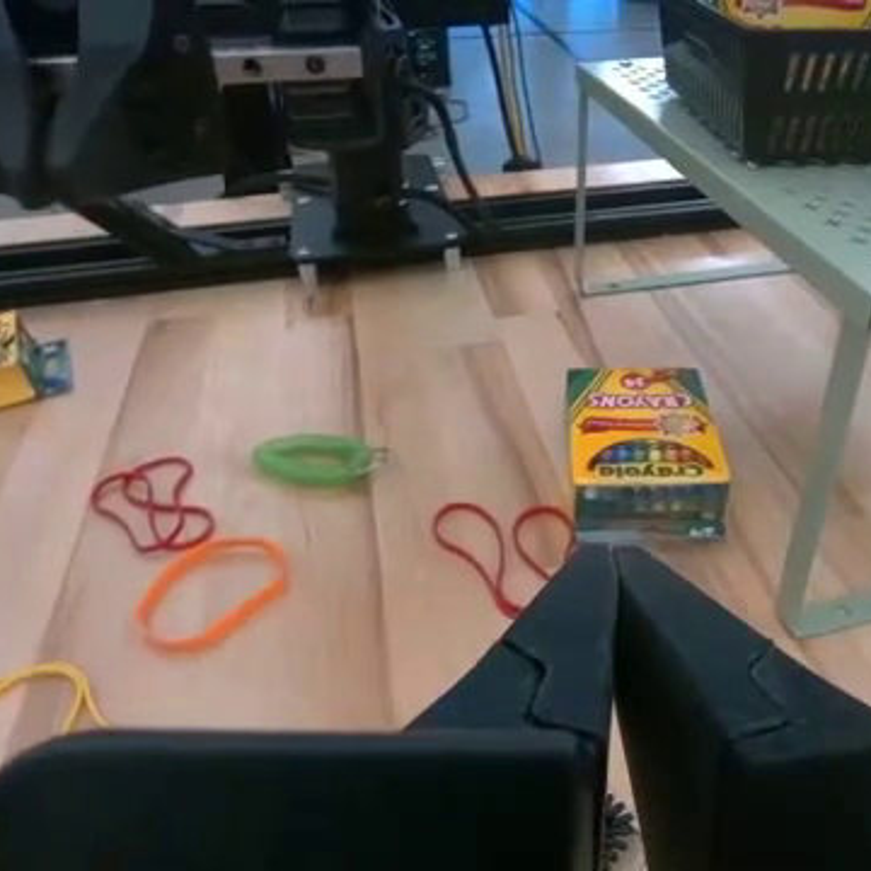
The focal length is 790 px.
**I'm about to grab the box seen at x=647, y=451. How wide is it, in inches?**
2.8 in

